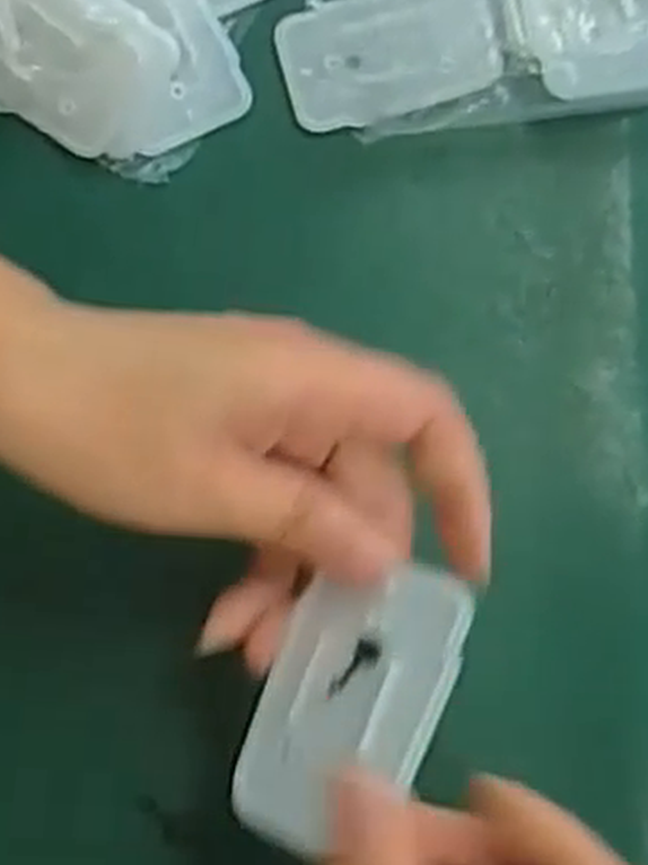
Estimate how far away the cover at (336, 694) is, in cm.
27.5
